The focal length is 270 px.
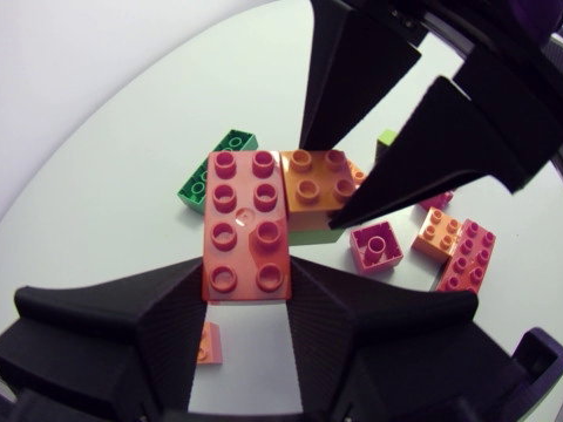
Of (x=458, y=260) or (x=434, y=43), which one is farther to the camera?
(x=434, y=43)

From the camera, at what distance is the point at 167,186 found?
0.278 m

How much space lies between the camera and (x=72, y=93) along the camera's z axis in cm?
39.4

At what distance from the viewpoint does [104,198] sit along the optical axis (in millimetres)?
289

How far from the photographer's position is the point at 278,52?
0.411 meters

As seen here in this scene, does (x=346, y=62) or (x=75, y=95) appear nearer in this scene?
(x=346, y=62)

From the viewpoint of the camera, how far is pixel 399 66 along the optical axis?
95 millimetres

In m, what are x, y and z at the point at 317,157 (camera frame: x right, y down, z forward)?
(0.016, -0.023, 0.114)

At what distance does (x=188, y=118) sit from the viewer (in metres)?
0.344

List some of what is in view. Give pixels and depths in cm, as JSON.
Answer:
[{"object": "long red brick", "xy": [248, 217], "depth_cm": 10.4}, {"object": "square orange brick", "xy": [318, 185], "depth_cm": 10.5}]

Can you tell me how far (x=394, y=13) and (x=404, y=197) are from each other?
0.067m

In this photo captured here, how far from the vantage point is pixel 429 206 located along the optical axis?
203 mm

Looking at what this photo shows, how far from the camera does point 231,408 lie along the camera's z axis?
0.152 metres

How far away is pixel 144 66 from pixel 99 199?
0.421 m

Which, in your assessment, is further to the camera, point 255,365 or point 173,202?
point 173,202

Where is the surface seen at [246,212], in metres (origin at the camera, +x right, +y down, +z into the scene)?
(-0.014, 0.001, 0.105)

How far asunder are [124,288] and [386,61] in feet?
0.391

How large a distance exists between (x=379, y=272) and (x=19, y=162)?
2.129 feet
